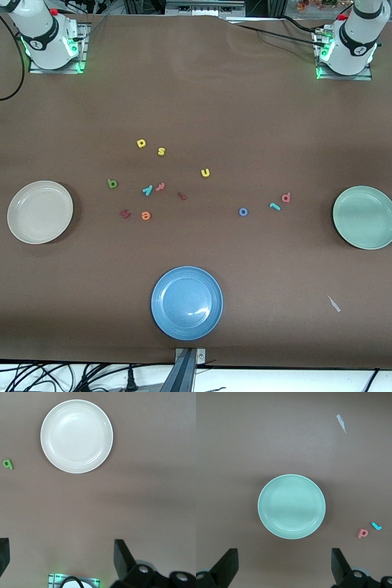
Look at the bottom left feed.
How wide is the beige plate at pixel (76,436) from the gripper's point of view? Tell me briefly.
roughly 7.8in

